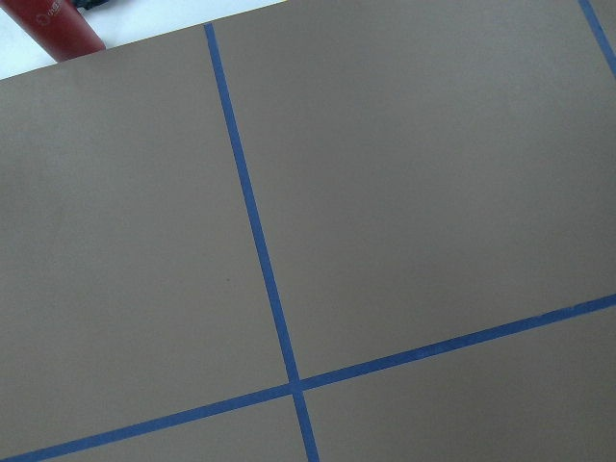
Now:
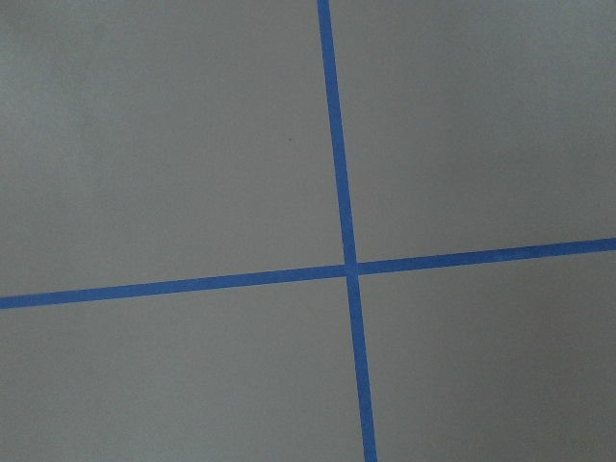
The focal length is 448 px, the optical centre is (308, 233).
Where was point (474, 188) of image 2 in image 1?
[390, 297]
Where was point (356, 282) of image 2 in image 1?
[302, 398]
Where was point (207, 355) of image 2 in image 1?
out of view
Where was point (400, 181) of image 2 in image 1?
[326, 301]
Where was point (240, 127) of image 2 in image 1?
[185, 276]
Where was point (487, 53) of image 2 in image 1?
[380, 184]
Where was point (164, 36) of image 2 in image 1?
[114, 209]
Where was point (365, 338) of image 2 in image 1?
[317, 449]
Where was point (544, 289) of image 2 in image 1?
[466, 378]
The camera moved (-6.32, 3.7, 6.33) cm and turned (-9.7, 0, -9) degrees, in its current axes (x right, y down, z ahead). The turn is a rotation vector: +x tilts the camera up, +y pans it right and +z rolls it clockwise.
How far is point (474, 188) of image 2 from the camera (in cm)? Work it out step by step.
Same point in image 1: (390, 297)
Lens distortion: small
With the camera's turn undone = (390, 297) rotated by (9.7, 0, 9) degrees = (384, 233)
Shift in x = 384 − 474 = -90 px
Pixels from centre = 384 − 308 = 76 px
Depth = (focal length × move right − pixels from centre × move ahead) / shift = (448 × (-6.32) − 76 × 6.33) / (-90) = (-2831.36 − 481.08) / (-90) = -3312.44 / (-90) = 36.8 cm
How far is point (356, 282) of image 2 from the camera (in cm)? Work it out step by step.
Same point in image 1: (302, 398)
Lens distortion: small
With the camera's turn undone = (302, 398) rotated by (9.7, 0, 9) degrees = (283, 314)
Shift in x = 283 − 356 = -73 px
Pixels from centre = 283 − 308 = -25 px
Depth = (focal length × move right − pixels from centre × move ahead) / shift = (448 × (-6.32) − (-25) × 6.33) / (-73) = (-2831.36 − (-158.25)) / (-73) = -2673.11 / (-73) = 36.6 cm
